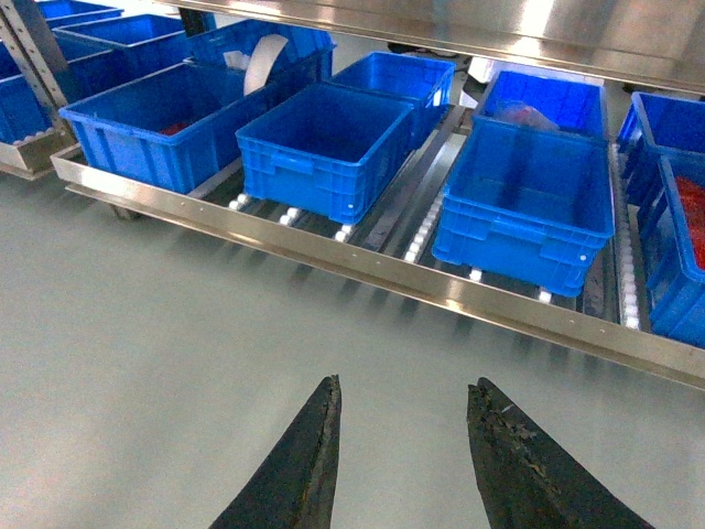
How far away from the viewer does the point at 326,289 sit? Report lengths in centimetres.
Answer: ~137 cm.
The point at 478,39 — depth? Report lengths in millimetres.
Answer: ~571 mm.
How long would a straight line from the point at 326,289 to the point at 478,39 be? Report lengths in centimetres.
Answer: ~91 cm.
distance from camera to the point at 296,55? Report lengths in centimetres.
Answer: ~147 cm.
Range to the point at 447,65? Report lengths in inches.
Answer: ~60 in.
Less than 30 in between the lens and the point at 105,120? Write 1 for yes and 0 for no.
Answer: 0
